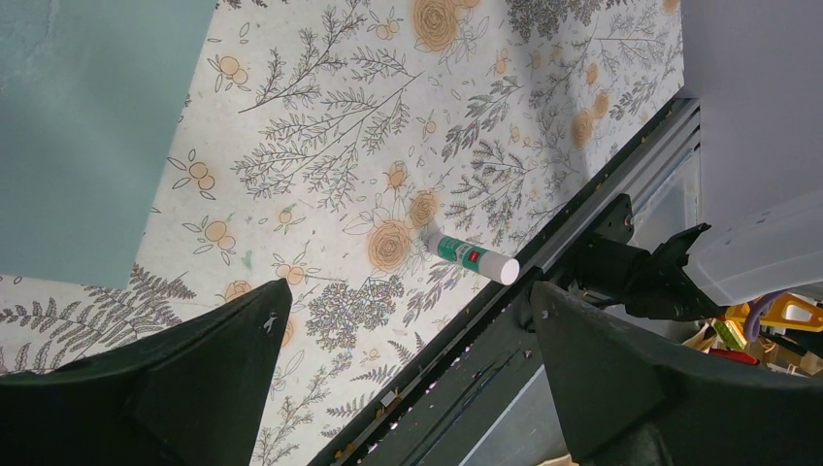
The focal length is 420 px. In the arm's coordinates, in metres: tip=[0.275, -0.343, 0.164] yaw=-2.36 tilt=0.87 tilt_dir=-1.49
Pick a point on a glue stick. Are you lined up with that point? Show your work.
Glue stick: pixel (495, 266)
Spot straight below the gripper: (265, 220)
Error right in the image ≈ 0.136 m
Error up in the image ≈ -0.039 m
Image right, in the arm's axes = (cos(yaw), sin(yaw)) = (cos(-2.36), sin(-2.36)) = (-0.710, -0.704)
Image up, in the arm's axes = (-sin(yaw), cos(yaw)) = (0.704, -0.710)
Move = error right × image right + error up × image up = 0.136 × (-0.710, -0.704) + (-0.039) × (0.704, -0.710) = (-0.124, -0.068) m
Target = tip + move = (0.275, -0.343) + (-0.124, -0.068) = (0.151, -0.411) m
Length of the move = √((-0.124)² + (-0.068)²) = 0.141 m
Lined up (within 0.02 m)? 0.141 ≥ 0.02, so no
